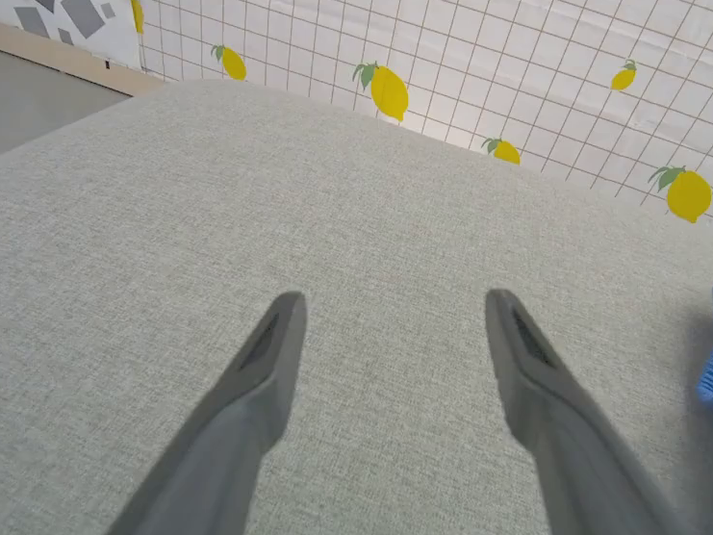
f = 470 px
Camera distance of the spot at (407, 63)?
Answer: 85.1 cm
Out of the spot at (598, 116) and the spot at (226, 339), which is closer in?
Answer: the spot at (226, 339)
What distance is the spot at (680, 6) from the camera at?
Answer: 66.5 cm
